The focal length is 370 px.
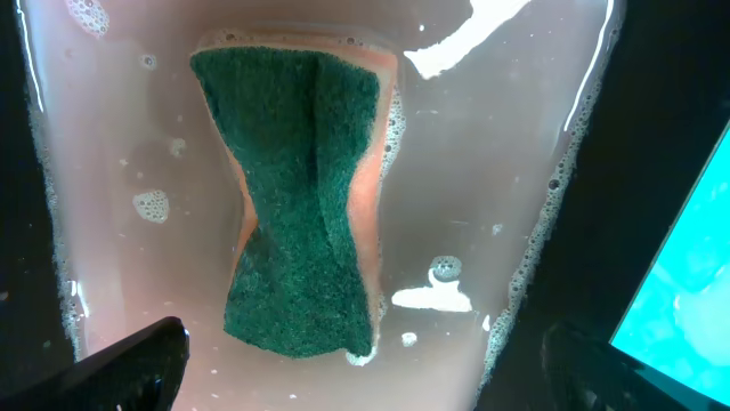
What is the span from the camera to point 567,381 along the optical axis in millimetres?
86

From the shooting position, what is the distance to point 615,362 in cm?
7.1

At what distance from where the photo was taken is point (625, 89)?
0.102m

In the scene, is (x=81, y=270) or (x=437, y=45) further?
(x=81, y=270)

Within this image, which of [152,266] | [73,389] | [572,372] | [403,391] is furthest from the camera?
[403,391]

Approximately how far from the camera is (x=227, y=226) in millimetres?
131

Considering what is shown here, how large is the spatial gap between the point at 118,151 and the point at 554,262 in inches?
5.90

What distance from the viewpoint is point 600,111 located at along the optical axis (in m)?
0.110

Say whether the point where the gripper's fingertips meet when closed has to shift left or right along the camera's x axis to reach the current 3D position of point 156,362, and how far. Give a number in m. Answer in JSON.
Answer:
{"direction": "left", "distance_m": 0.046}

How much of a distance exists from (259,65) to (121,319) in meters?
0.124

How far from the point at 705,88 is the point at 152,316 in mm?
188

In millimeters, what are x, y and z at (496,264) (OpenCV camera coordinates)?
(48, 21, 135)

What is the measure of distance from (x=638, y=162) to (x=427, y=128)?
58 millimetres

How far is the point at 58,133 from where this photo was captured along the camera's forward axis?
0.119 meters

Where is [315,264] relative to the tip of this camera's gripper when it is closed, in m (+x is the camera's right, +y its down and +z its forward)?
(-0.013, -0.017, 0.010)

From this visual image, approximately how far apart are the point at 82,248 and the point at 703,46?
0.640ft

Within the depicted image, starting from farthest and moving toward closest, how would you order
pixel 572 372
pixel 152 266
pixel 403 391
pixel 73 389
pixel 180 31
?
pixel 403 391 → pixel 152 266 → pixel 180 31 → pixel 572 372 → pixel 73 389

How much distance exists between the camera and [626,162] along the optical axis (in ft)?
0.326

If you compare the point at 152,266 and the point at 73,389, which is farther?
the point at 152,266

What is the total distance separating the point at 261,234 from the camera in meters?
0.104

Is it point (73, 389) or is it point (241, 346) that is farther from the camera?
point (241, 346)

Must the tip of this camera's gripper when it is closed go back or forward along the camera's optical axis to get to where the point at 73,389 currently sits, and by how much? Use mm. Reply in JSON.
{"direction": "back", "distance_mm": 36}

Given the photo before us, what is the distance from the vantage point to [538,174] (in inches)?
4.78

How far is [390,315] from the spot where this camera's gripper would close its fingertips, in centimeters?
5.2

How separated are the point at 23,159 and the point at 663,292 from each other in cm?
22.9

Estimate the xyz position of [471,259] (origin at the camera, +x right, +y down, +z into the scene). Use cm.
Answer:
(3.8, 1.9, 13.5)

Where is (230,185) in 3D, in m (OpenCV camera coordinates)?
(-0.046, -0.007, 0.125)
